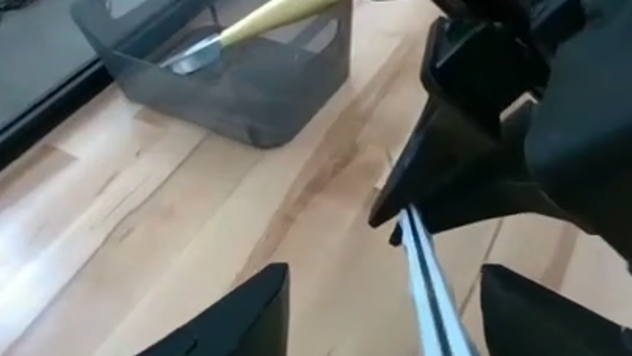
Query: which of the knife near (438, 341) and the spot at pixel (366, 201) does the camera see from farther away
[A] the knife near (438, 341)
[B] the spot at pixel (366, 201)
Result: B
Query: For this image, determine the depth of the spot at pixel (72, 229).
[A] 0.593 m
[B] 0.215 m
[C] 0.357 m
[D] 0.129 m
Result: C
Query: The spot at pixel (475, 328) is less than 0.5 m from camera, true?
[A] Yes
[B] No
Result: A
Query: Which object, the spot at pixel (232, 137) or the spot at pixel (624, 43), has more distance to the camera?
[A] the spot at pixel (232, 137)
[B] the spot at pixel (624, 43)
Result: A
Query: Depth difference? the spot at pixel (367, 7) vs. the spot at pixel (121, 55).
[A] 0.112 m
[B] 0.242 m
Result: A
